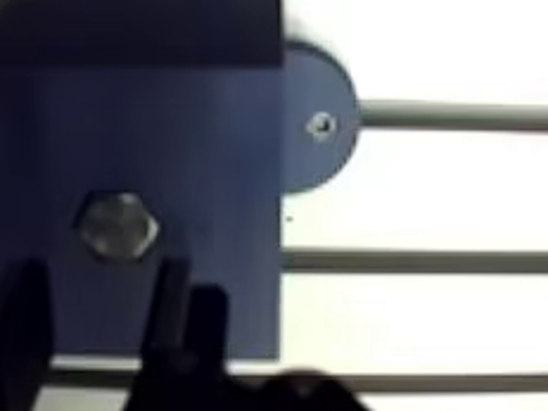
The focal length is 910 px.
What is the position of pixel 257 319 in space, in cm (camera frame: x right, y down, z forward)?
(-0.4, 2.7, 21.2)

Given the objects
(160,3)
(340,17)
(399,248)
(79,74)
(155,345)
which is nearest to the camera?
(155,345)

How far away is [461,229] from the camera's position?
282 mm

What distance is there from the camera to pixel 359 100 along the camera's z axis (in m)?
0.27

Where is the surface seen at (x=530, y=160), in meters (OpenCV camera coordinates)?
(0.078, -0.014, 0.271)

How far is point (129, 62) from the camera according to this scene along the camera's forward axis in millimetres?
190

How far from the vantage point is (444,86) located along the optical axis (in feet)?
0.85

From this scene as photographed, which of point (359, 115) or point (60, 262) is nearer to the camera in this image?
point (60, 262)

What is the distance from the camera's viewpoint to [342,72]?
0.25 m

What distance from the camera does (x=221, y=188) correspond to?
197 millimetres

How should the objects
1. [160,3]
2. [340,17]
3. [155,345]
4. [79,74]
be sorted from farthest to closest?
[340,17] → [160,3] → [79,74] → [155,345]

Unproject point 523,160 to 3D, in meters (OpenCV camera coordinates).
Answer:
(0.076, -0.014, 0.271)

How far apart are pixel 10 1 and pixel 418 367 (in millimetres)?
179

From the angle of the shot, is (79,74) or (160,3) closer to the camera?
(79,74)

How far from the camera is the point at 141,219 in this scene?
0.20 m

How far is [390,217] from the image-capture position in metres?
0.28

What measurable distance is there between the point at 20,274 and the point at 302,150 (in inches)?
4.36

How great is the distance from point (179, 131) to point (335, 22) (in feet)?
0.26

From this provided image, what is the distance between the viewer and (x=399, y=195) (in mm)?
276

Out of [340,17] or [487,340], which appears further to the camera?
[487,340]

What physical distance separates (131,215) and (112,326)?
31 millimetres

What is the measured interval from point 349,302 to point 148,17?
0.399 feet

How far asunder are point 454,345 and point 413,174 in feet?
0.22
